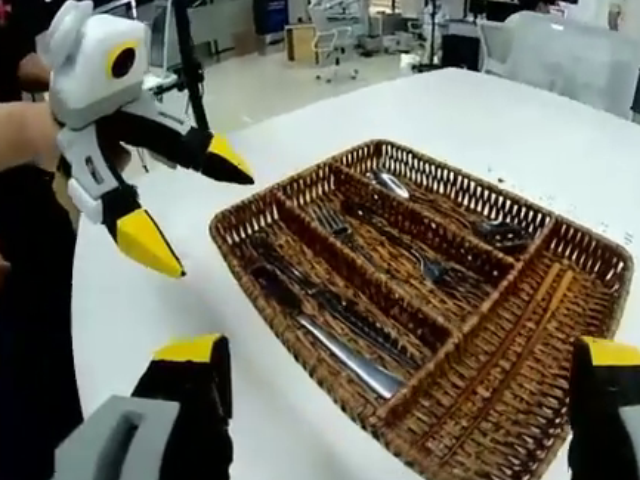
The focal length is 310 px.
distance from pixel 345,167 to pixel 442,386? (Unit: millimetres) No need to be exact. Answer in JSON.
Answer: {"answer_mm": 259}
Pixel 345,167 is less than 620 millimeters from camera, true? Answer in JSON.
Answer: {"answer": true}
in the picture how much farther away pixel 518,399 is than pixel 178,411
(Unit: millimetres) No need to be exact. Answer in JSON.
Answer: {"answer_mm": 104}
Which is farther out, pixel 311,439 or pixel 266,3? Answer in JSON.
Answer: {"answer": "pixel 266,3"}
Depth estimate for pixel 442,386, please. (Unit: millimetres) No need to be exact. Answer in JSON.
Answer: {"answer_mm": 199}
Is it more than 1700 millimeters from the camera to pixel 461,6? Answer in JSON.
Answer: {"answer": true}
